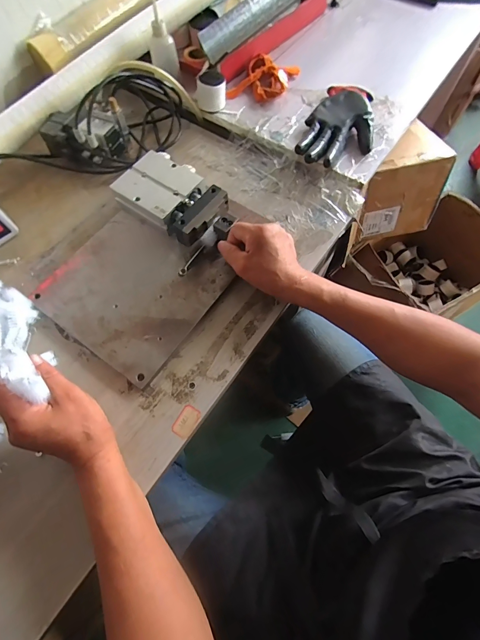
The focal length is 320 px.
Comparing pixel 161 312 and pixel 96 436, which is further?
pixel 161 312

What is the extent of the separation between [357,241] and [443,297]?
0.458 metres

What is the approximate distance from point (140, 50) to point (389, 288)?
773 mm

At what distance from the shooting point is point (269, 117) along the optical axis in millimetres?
592

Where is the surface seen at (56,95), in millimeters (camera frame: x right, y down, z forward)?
(-314, -384, 548)

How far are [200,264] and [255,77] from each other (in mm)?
425

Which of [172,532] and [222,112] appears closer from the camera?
[172,532]

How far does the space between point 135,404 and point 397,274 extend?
1.052 m

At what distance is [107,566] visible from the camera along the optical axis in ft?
0.988

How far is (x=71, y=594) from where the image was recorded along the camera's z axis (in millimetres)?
340

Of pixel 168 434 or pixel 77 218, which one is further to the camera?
pixel 77 218

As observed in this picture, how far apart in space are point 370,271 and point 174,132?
63.5 centimetres

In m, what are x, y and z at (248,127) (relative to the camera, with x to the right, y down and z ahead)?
(0.015, -0.347, 0.578)

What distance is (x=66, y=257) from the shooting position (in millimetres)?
497

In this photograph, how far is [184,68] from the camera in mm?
620

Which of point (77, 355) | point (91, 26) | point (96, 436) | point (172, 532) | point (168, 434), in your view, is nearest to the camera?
point (96, 436)

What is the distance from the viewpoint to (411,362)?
391 mm

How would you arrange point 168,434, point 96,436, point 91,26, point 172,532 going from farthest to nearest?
point 91,26 → point 172,532 → point 168,434 → point 96,436

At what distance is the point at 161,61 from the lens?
0.583 meters

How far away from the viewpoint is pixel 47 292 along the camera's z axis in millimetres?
469

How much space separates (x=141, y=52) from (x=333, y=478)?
2.655 ft

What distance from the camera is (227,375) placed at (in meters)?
0.419

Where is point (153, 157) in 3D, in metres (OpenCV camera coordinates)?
(-0.140, -0.262, 0.517)
